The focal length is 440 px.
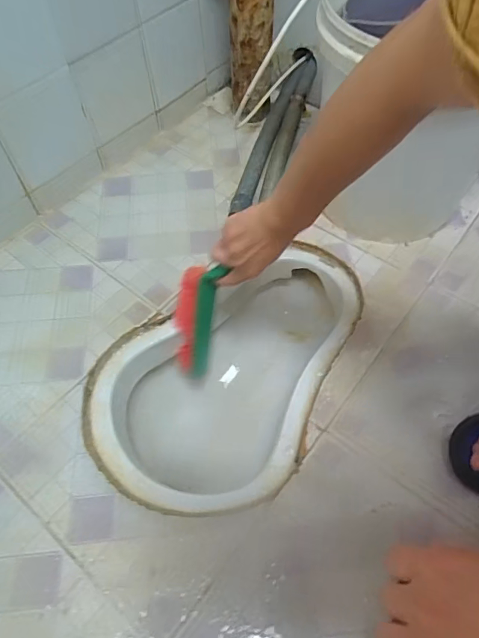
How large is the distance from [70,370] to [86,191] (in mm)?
371

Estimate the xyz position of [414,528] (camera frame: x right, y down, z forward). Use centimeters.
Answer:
(19.7, 23.6, 49.1)

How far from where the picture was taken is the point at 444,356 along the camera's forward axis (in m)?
0.60

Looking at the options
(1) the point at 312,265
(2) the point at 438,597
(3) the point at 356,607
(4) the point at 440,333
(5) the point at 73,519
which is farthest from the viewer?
(1) the point at 312,265

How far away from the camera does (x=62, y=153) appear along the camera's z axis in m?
0.77

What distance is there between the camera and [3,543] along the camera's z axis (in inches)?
19.18

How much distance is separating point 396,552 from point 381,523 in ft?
0.78

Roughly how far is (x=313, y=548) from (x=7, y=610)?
1.073 feet

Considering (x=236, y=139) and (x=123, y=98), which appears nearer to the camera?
(x=123, y=98)

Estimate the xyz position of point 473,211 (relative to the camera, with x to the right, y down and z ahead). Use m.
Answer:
(0.403, -0.186, 0.751)

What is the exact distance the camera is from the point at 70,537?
0.49 meters

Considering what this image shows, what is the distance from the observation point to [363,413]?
569 mm

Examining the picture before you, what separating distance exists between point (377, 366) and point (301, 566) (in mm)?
270

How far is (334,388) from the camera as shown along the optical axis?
58.7cm

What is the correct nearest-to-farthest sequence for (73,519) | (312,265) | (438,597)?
(438,597) < (73,519) < (312,265)

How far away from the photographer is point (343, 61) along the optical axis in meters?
0.53

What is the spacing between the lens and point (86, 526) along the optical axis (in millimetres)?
496

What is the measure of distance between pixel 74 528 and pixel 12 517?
7.4 centimetres

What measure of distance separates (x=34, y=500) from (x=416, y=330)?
1.801 feet

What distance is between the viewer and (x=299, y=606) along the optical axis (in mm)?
454

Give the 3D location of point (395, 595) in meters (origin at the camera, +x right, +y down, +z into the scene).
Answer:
(0.097, 0.172, 0.271)

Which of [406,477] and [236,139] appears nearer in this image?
[406,477]

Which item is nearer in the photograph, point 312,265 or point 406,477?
point 406,477
